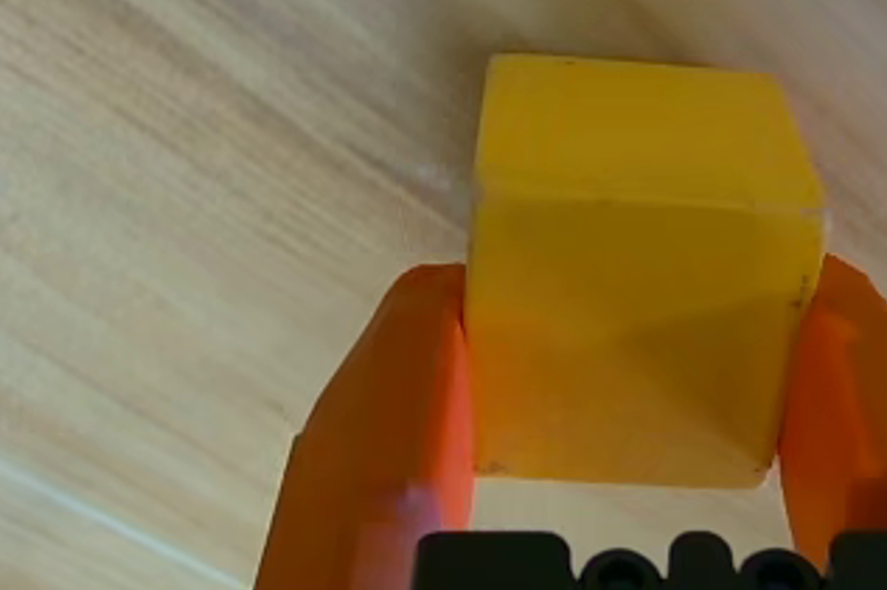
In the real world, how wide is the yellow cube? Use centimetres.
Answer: 3.9
